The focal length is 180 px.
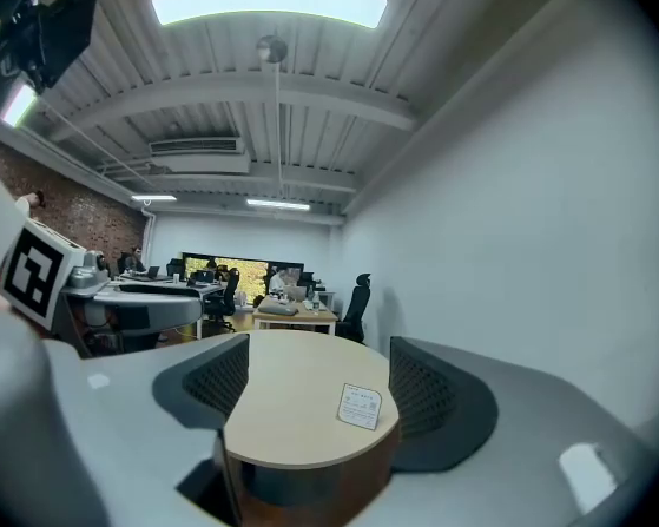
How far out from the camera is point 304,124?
5.925 ft

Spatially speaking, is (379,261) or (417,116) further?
(379,261)

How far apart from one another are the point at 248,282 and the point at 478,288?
4536 millimetres

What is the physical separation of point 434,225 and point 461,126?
844 millimetres

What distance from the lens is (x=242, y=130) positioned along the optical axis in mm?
1811

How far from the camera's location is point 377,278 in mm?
2393

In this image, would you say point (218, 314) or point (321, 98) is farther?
point (218, 314)

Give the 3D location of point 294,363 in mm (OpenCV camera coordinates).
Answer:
(-156, 462, 756)

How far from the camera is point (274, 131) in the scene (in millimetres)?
1895

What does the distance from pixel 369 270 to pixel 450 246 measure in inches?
57.48

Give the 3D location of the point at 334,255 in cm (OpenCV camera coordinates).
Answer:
(11.8, -20.1, 437.4)

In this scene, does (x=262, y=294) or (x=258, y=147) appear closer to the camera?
(x=258, y=147)

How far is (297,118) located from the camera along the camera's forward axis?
1705mm

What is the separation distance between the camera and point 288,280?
14.588ft

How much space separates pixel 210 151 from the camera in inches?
72.07

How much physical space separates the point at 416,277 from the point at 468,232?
0.67 meters

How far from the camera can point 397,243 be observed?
1.96 metres

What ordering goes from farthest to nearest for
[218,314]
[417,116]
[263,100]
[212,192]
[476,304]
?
[212,192]
[218,314]
[417,116]
[263,100]
[476,304]

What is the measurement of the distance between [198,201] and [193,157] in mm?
2398

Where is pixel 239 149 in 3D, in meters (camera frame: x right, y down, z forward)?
(-1.118, -1.441, 1.831)

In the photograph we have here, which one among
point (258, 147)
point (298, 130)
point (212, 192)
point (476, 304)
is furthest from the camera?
point (212, 192)

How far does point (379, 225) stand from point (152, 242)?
5.68 meters

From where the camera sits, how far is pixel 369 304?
256.1cm
